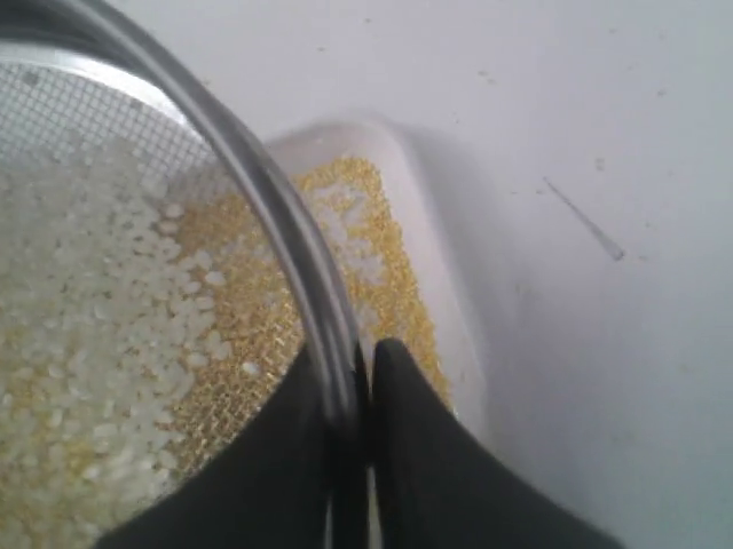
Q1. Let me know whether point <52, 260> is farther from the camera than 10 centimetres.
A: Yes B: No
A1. A

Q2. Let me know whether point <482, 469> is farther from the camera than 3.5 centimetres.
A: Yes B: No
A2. A

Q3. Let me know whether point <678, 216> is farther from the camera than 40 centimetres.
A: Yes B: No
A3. B

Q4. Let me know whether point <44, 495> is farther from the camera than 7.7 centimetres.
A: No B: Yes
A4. B

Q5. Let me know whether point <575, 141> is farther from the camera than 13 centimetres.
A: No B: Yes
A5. B

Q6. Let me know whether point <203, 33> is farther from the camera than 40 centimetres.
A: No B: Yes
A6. A

